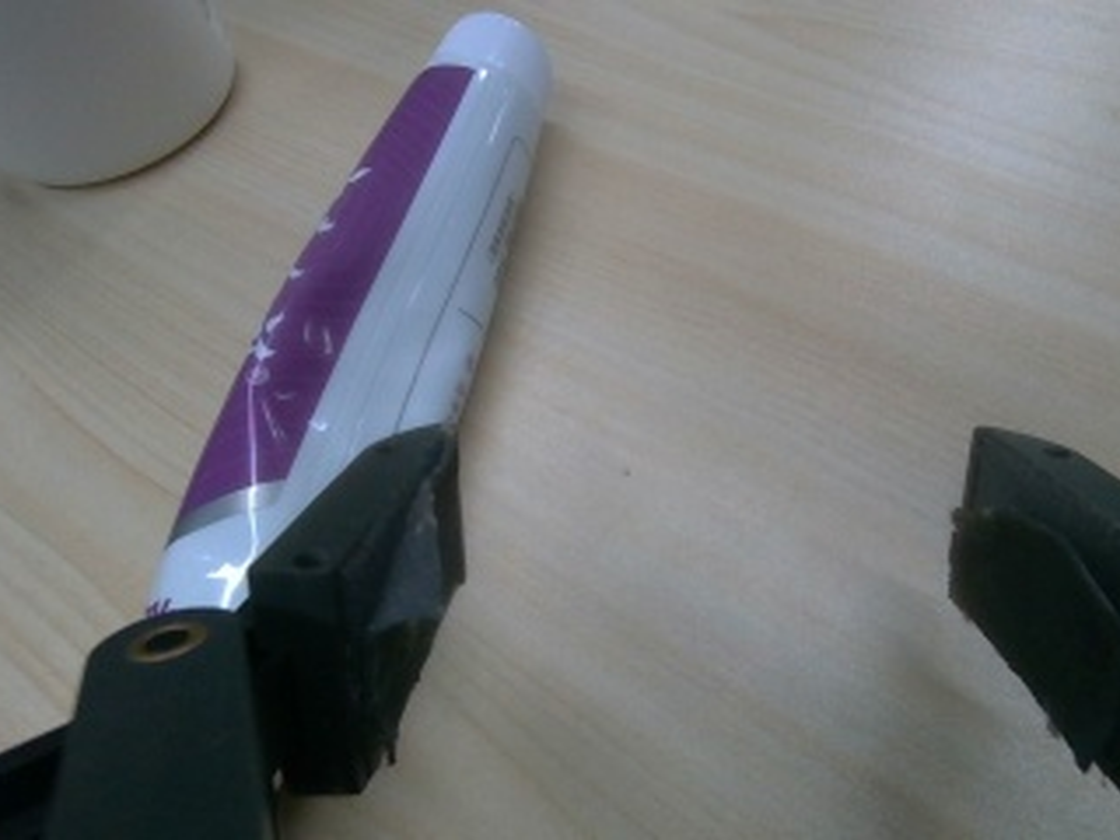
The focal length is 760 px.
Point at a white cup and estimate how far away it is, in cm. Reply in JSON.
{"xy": [71, 85], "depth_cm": 17.6}
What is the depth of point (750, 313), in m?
0.15
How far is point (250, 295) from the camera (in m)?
0.17
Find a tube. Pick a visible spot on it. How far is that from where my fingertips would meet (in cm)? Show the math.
Where the fingertips would meet: pixel (698, 478), depth ~ 11.2 cm
Tube: pixel (358, 362), depth ~ 12.8 cm
Forward = object depth - fingertip depth = 12.8 - 11.2 = 1.6 cm
Right of the fingertips ~ -5.6 cm
Down from the fingertips ~ -1.8 cm
Straight-line distance = sqrt(forward**2 + right**2 + down**2) = sqrt(1.6**2 + (-5.6)**2 + (-1.8)**2) = 6.1 cm
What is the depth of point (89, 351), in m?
0.17
